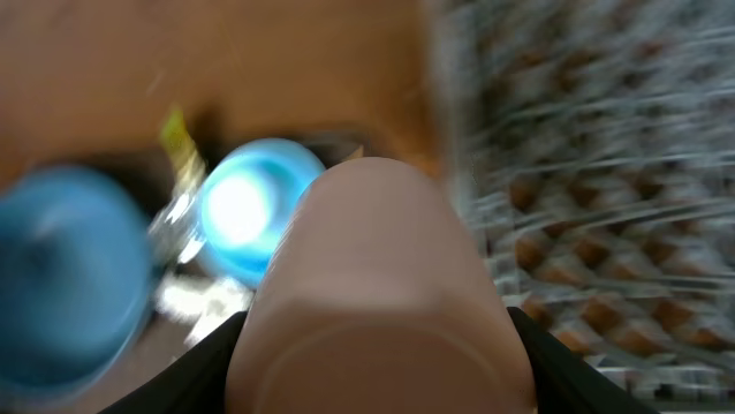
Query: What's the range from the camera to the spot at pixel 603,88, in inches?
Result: 13.4 inches
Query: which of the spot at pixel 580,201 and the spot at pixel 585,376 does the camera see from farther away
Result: the spot at pixel 580,201
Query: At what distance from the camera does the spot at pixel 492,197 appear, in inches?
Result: 13.4 inches
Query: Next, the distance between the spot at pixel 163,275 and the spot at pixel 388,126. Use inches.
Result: 10.6 inches
